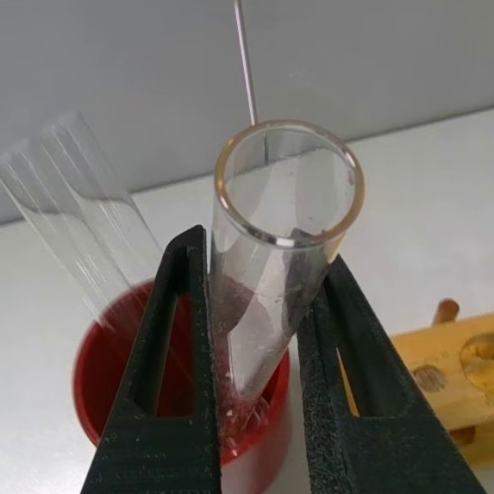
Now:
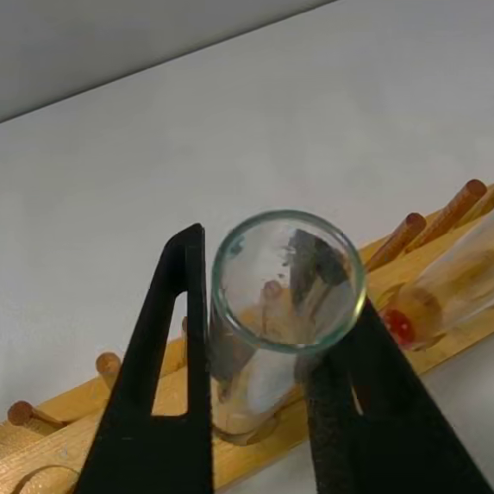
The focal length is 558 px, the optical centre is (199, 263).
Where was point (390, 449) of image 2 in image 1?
on the gripper
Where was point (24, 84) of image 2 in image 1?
[398, 106]
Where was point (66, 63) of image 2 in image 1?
[436, 92]
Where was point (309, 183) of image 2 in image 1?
out of view
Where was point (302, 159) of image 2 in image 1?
out of view
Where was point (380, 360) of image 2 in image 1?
on the gripper
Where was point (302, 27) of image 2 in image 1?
out of view
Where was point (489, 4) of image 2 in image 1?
out of view
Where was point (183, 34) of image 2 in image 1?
out of view
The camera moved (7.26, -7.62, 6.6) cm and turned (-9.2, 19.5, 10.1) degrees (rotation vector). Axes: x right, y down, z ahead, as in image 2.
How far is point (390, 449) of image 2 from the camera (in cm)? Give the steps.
Same point in image 1: it moves with the camera, so can't triangulate
Depth by eye ≈ 7.5 cm
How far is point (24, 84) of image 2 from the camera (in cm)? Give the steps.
Same point in image 1: (398, 106)
Lens distortion: small
With the camera's turn undone = (398, 106) rotated by (9.2, -19.5, -10.1) degrees = (168, -2)
Disparity in x = 168 − 24 = 144 px
Pixels from centre = 168 − 199 = -31 px
Depth = (focal length × move right − pixels from centre × move ahead) / disparity = (558 × 7.26 − (-31) × 6.6) / 144 = (4051.08 − (-204.6)) / 144 = 4255.68 / 144 = 29.6 cm
